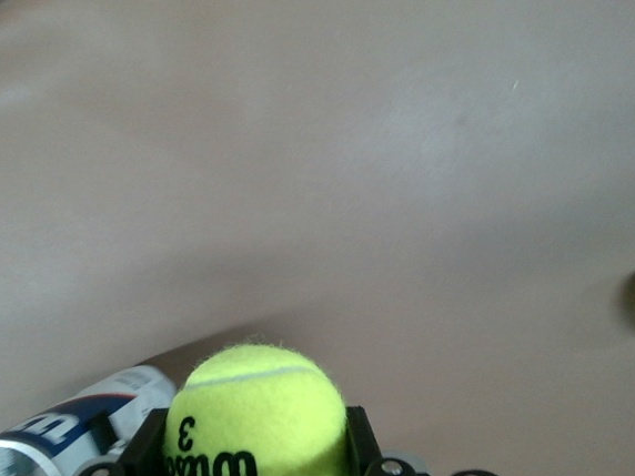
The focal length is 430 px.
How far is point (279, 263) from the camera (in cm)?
43.1
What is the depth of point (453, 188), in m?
0.41
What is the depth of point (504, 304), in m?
0.43
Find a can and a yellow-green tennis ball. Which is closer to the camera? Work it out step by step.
Can: at (52, 444), depth ~ 25.5 cm
Yellow-green tennis ball: at (256, 449), depth ~ 11.7 cm
Comparison: 11.7 < 25.5
Answer: yellow-green tennis ball
